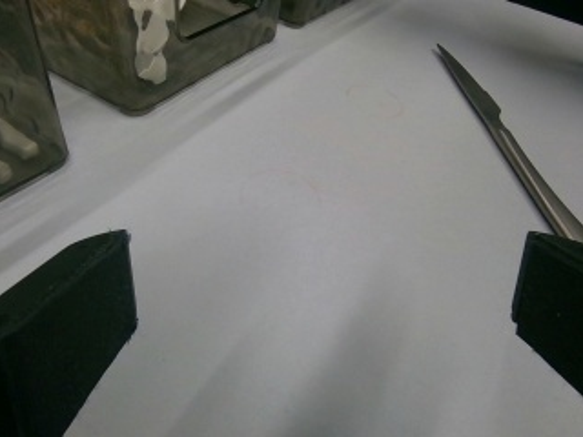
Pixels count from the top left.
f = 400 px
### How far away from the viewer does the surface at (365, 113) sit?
25.6 centimeters

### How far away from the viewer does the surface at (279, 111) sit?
24.1 centimeters

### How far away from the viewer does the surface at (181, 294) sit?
15.0 centimeters

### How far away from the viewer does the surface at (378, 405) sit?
13.6 centimeters

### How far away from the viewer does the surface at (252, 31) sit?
27.0 centimeters

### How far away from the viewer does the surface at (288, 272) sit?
16.6 centimeters

